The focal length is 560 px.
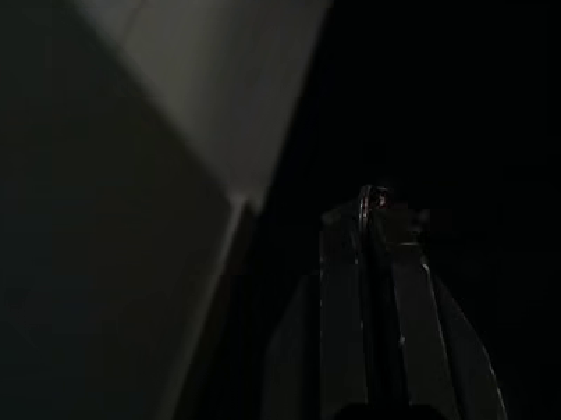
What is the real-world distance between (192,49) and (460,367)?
2.801 feet

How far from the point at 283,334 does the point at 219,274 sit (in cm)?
67.3

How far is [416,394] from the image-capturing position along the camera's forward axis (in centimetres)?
7.1

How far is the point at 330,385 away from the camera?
0.073 meters

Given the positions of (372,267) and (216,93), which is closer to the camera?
(372,267)

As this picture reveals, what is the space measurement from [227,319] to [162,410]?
5.47 inches

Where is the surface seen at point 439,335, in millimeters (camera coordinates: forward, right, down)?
(77, 22, 17)

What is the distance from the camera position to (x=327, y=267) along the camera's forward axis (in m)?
0.089

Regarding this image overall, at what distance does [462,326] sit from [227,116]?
0.780 meters

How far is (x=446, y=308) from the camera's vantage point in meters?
0.080

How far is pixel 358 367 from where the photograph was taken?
7.4cm

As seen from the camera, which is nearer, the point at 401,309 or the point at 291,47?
the point at 401,309

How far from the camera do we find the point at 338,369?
0.243ft

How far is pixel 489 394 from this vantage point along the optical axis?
0.072m

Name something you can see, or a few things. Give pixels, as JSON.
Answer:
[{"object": "thin metal key ring", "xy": [369, 196]}]

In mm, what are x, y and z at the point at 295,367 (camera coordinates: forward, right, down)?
(75, 2, 21)

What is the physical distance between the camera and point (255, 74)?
2.758 feet
